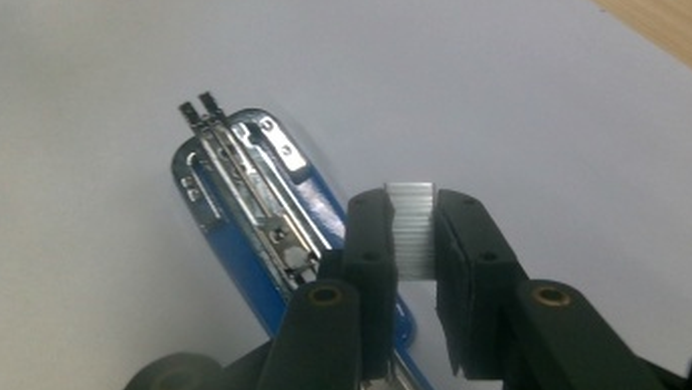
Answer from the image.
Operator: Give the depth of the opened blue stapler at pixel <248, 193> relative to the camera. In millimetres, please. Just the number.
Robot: 178
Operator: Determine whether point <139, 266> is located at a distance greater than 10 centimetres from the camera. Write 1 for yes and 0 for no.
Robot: 1
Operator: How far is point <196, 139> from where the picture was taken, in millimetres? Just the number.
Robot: 207
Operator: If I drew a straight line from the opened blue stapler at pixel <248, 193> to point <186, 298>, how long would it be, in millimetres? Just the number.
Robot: 56
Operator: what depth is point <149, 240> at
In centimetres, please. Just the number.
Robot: 20.7
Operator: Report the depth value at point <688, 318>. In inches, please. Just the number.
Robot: 6.2
